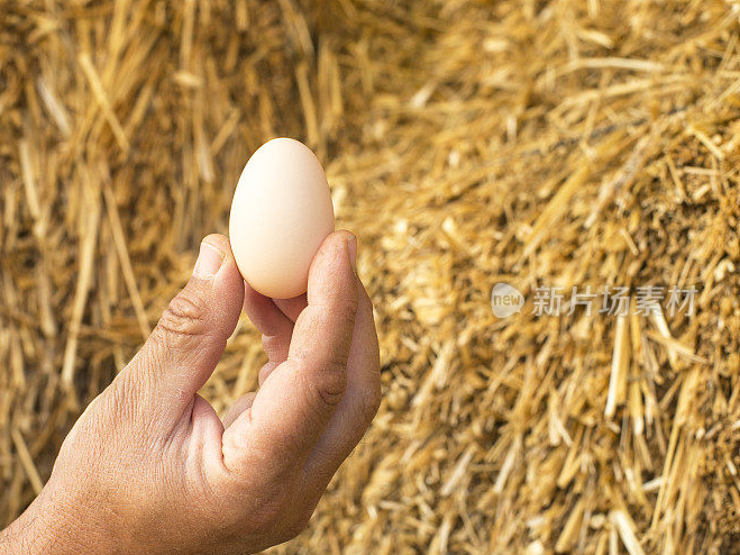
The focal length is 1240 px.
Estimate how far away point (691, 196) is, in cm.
49.5
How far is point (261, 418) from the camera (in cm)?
39.5
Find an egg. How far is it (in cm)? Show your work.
Location: (280, 217)
Opposite edges: (271, 297), (289, 138)
Span in the image = √((289 − 271)² + (297 − 138)²) = 160 px
Actual span ≈ 5.5 cm
Distance from the camera = focal length × actual span / span in the image = 1240 × 5.5 / 160 = 42.6 cm
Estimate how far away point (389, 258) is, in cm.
59.0
